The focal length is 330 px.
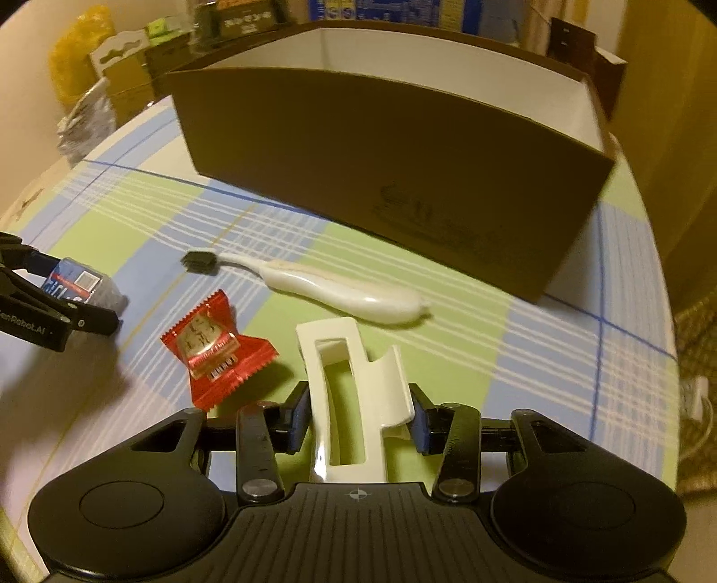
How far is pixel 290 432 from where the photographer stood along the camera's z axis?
9.5 cm

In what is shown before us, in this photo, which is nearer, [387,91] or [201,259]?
[387,91]

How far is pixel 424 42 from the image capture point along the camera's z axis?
29.7 centimetres

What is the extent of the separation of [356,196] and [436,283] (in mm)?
81

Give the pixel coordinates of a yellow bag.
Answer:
(75, 53)

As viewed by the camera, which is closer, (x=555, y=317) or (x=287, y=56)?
(x=555, y=317)

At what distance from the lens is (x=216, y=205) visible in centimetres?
27.8

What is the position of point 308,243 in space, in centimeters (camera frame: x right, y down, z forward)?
(-3.6, -4.9, 24.5)

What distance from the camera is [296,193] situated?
0.254 metres

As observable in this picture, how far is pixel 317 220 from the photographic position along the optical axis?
259 mm

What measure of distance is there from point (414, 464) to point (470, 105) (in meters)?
0.179

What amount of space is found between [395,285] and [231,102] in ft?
0.603

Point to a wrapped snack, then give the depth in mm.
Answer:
(214,350), 159 mm

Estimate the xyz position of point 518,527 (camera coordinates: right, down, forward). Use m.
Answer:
(0.028, 0.037, 0.043)

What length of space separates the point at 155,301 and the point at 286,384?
12.5cm

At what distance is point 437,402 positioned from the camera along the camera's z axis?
6.90 inches

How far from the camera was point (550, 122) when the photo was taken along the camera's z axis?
0.293 m

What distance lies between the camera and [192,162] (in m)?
0.294

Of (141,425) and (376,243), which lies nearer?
(141,425)
